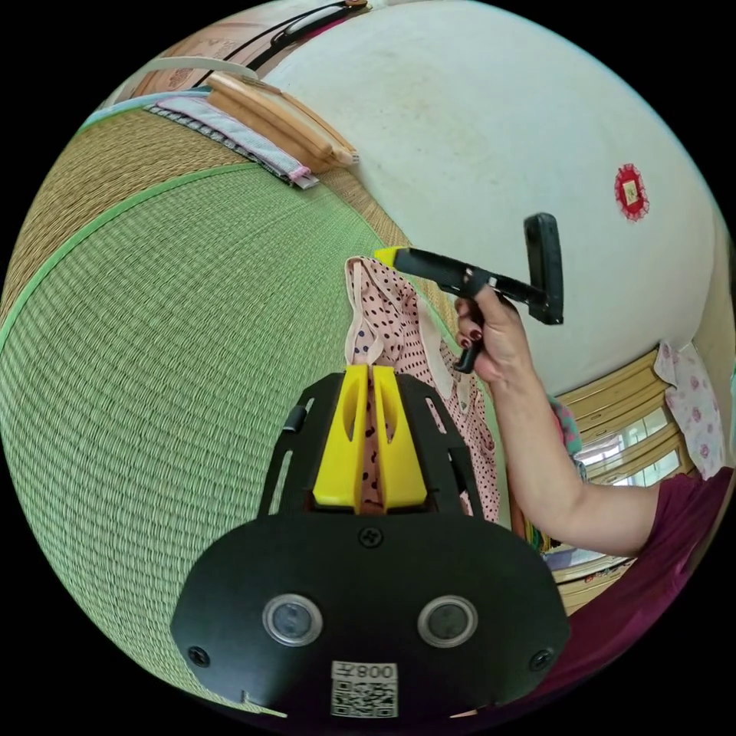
Is pixel 226,210 located more distant from the camera compared to pixel 244,446? True or false? -> true
How much extra depth does pixel 436,233 have over pixel 366,350? A rough figure will do. -> 474 mm
Q: distance between pixel 407,325 and pixel 237,375? A rough figure will do. -> 307 mm
depth of pixel 237,375
A rough figure will do. -> 147 mm
i need the depth for pixel 323,362
A rough figure will do. -> 225 mm
